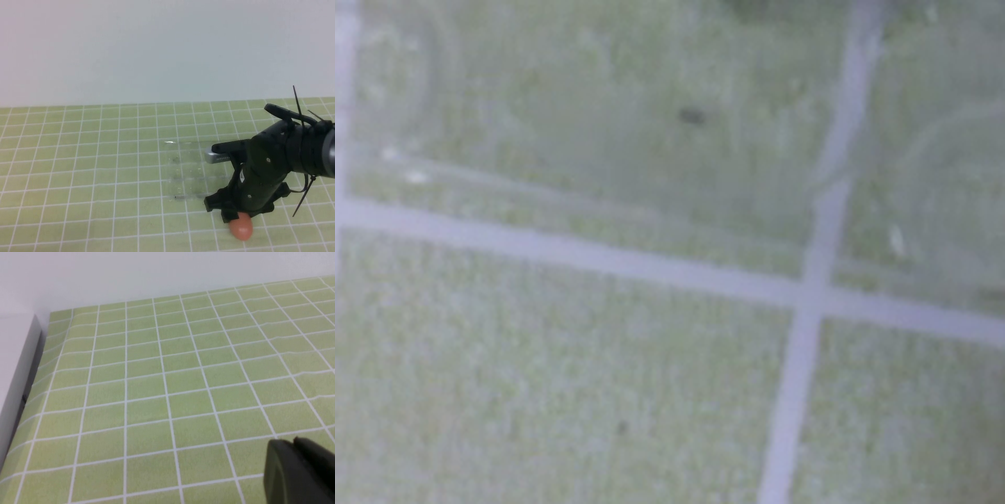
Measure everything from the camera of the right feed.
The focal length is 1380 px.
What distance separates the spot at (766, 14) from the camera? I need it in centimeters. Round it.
roughly 13 cm
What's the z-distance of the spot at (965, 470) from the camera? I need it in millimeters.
roughly 136 mm
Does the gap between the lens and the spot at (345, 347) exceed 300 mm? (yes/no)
no
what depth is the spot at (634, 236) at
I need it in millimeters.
roughly 134 mm
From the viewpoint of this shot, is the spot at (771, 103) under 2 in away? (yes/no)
no
